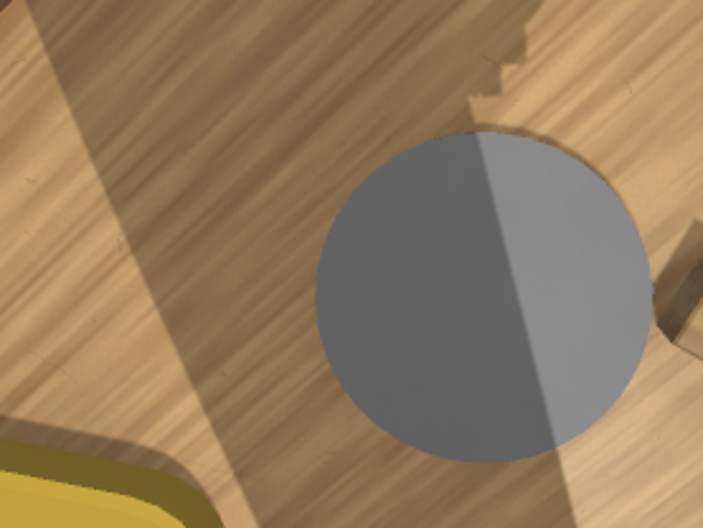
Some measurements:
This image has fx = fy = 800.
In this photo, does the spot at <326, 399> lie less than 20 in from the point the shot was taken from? yep
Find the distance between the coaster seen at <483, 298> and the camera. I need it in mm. Approximately 204 mm.
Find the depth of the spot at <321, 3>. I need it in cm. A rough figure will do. Depth: 20 cm.
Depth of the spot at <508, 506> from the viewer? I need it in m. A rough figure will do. The depth is 0.22 m.
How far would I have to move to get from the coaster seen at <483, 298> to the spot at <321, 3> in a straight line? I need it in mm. 78 mm or so.
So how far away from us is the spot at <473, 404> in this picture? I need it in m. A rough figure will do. 0.21 m or so.
